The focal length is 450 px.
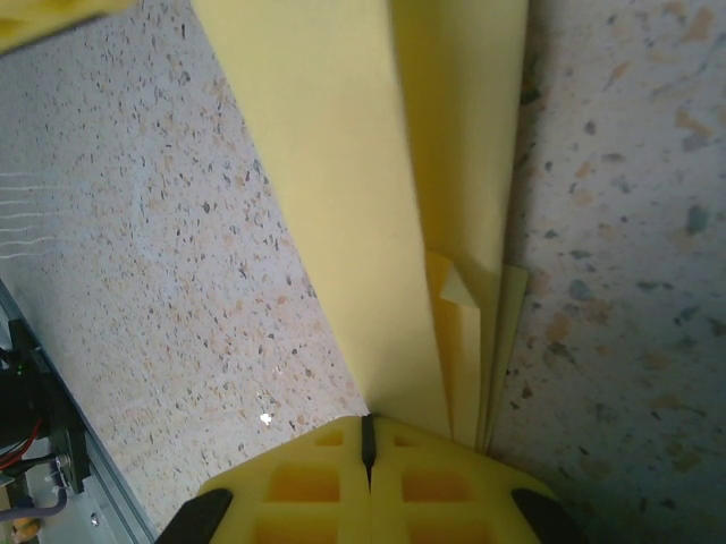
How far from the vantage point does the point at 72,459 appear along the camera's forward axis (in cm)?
32.5

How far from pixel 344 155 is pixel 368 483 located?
1.90 inches

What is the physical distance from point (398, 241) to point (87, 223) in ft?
0.683

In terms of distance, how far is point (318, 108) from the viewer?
0.213 feet

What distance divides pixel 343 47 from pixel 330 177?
19mm

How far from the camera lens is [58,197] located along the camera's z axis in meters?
0.250

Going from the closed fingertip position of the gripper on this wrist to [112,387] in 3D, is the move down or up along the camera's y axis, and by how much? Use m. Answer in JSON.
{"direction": "down", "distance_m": 0.026}

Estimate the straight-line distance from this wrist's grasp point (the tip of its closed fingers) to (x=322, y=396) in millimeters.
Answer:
19

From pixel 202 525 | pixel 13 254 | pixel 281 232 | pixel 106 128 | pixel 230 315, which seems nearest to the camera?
pixel 202 525

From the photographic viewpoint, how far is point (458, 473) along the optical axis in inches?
2.70

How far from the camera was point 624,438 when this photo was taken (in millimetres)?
61

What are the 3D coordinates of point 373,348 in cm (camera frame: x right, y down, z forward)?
(0.2, 1.3, 8.2)

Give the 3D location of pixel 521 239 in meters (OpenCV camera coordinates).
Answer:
(0.023, -0.005, 0.066)

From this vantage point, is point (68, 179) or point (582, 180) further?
point (68, 179)

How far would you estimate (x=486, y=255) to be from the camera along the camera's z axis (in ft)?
0.215

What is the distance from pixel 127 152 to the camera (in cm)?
16.5

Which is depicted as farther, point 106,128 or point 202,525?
point 106,128

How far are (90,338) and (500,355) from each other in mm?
262

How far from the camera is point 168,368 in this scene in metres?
0.176

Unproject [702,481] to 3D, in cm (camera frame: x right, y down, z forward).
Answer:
(4.2, 2.6, 5.5)

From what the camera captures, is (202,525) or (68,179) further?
(68,179)

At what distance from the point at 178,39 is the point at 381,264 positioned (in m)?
0.100

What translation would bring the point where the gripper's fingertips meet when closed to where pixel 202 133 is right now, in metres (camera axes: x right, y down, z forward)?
(-0.047, -0.075, 0.031)

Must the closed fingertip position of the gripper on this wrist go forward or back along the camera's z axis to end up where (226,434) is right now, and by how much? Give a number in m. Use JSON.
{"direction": "forward", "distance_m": 0.057}

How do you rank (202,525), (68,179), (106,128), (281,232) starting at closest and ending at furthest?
(202,525), (281,232), (106,128), (68,179)

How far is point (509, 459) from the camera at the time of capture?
0.074 metres
